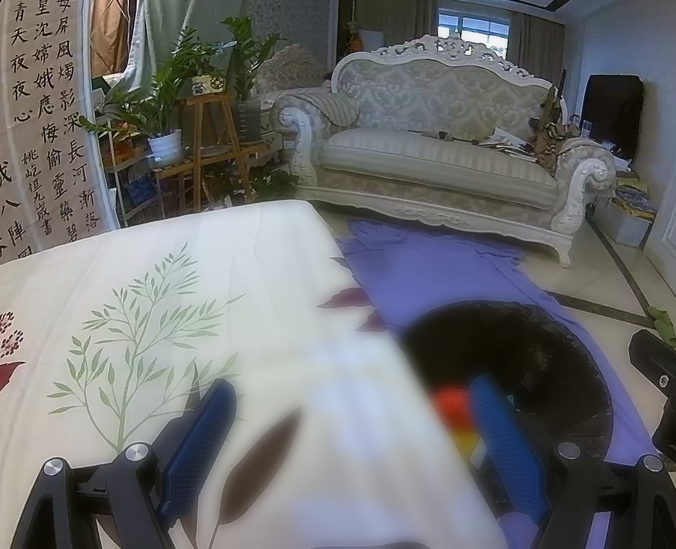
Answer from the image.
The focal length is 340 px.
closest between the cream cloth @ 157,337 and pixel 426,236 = the cream cloth @ 157,337
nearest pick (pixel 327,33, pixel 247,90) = pixel 247,90
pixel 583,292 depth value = 1.4 m
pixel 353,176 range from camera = 1.7 m
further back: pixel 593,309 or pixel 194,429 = pixel 593,309
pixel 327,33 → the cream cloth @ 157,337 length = 5.2 m
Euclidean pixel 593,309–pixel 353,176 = 1.4 m
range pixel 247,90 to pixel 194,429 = 1.6 m
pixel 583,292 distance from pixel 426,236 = 0.9 m
